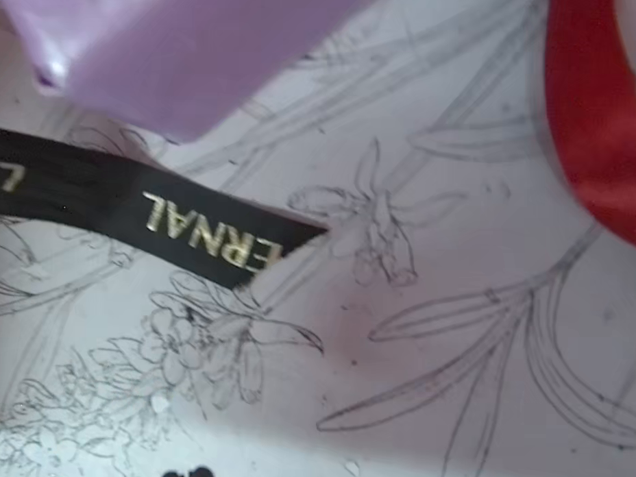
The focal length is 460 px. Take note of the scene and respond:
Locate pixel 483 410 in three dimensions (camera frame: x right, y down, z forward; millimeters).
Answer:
(42, 44, 145)

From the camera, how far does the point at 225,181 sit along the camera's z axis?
0.143 m

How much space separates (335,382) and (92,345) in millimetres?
78

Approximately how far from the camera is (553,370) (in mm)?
146

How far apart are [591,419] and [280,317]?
0.082 m

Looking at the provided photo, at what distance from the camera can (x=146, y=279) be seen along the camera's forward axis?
0.141 metres

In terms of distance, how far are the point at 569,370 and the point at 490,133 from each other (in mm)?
62

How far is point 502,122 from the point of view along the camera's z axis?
145mm

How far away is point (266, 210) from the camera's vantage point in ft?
0.469

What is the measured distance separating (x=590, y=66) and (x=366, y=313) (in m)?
0.076

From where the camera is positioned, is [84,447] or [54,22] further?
[84,447]

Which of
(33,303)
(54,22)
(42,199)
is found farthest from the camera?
(33,303)

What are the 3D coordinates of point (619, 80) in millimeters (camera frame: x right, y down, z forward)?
(63, -33, 126)

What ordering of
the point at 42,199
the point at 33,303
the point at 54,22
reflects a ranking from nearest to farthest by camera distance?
the point at 54,22, the point at 42,199, the point at 33,303

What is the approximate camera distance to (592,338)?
14.6 centimetres

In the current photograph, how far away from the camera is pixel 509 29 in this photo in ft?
0.477

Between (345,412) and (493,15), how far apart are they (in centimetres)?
11.1

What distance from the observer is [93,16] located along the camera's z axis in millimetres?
65

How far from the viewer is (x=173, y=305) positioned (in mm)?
142

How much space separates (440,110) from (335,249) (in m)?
0.046

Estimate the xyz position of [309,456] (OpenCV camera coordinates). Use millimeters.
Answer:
(-4, 61, 143)

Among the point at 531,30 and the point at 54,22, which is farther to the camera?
the point at 531,30

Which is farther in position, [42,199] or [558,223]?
[558,223]
